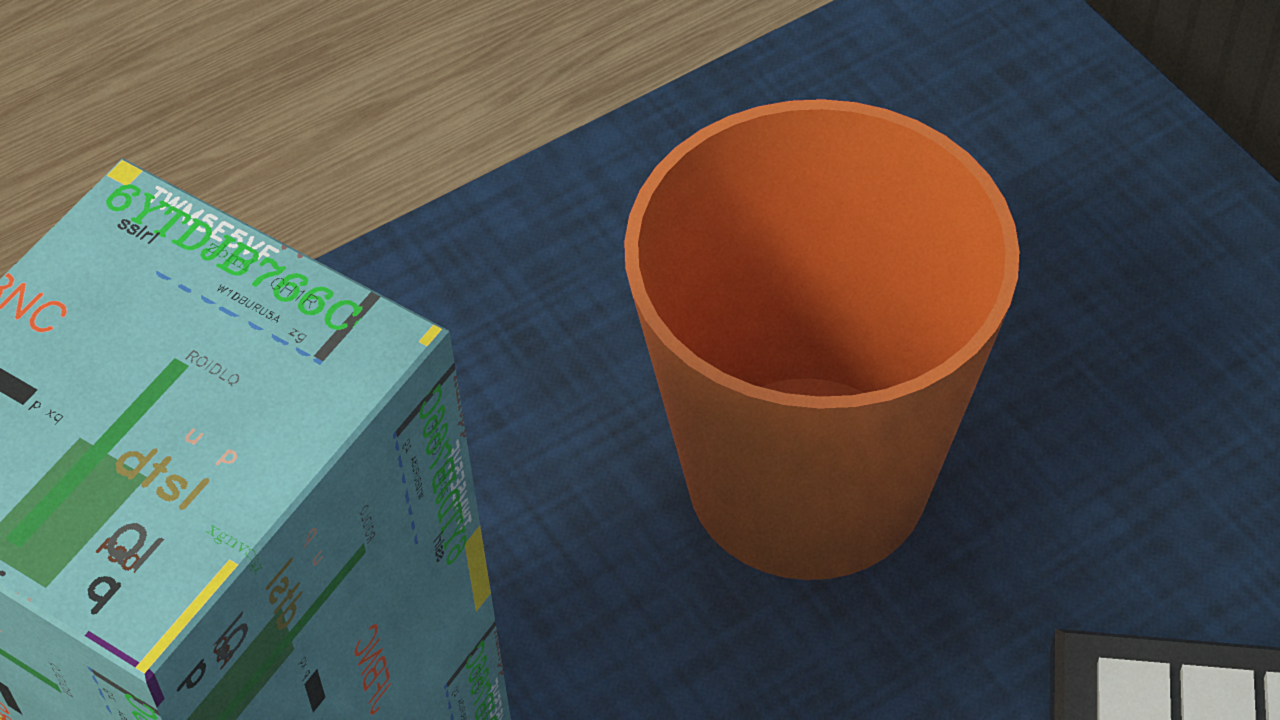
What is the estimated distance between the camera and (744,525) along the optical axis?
550 mm

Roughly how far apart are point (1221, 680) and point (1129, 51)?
0.213 meters

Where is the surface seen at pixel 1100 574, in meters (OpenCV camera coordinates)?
(0.113, 0.052, 0.566)

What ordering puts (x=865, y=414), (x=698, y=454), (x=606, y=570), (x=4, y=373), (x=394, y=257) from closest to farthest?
(x=4, y=373) → (x=865, y=414) → (x=698, y=454) → (x=606, y=570) → (x=394, y=257)

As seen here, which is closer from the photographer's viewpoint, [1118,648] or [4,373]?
[4,373]

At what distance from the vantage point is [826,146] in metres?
0.541

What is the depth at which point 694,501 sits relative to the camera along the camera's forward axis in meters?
0.570

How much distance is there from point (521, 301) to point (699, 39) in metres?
0.909

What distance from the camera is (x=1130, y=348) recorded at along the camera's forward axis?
0.606 metres

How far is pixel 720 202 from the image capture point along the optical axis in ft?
1.789

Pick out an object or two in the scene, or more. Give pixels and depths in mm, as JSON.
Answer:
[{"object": "cup", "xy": [819, 307], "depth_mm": 579}]

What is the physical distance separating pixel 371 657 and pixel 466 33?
45.25 inches

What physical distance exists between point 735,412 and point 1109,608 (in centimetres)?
12.3

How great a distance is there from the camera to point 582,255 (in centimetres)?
62.9

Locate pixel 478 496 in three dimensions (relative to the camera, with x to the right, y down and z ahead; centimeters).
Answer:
(-4.1, 3.4, 58.5)

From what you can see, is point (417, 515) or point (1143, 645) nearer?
point (417, 515)

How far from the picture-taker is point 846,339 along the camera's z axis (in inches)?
23.04

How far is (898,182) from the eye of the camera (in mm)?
542
